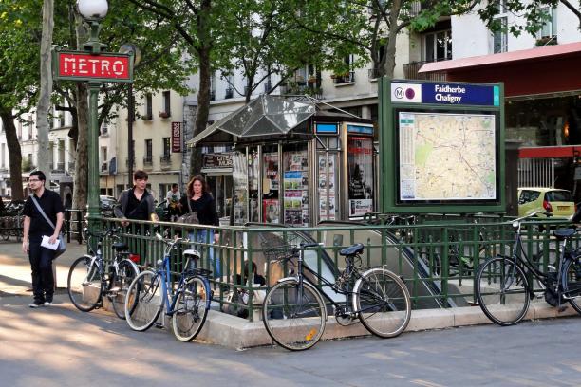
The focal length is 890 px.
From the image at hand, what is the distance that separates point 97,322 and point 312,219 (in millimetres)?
7127

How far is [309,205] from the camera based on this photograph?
1669 centimetres

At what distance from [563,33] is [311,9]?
8044 mm

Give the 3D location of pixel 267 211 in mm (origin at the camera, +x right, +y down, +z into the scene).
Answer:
(-455, 344, 17438)

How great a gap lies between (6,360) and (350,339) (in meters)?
3.12

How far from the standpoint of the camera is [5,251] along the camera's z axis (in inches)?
860

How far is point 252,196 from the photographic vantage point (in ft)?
58.5

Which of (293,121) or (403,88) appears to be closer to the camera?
(403,88)

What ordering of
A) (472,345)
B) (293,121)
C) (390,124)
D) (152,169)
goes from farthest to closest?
1. (152,169)
2. (293,121)
3. (390,124)
4. (472,345)

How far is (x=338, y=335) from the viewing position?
844 cm

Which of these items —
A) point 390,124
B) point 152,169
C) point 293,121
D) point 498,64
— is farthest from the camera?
point 152,169

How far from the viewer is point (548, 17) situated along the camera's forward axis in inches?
664

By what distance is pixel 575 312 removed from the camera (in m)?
9.80

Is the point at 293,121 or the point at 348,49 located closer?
the point at 293,121

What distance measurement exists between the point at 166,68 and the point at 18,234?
1270 cm

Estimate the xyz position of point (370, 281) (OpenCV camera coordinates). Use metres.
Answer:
(0.76, 0.83, 8.43)

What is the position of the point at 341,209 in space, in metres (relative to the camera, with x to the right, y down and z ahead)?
(0.96, 0.30, 16.89)

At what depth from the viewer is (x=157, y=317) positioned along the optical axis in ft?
29.9

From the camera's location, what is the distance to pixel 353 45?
3103 centimetres

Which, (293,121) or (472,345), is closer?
(472,345)

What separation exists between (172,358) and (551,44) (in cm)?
2227

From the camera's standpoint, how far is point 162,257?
978cm

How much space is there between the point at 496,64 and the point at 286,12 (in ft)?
23.7
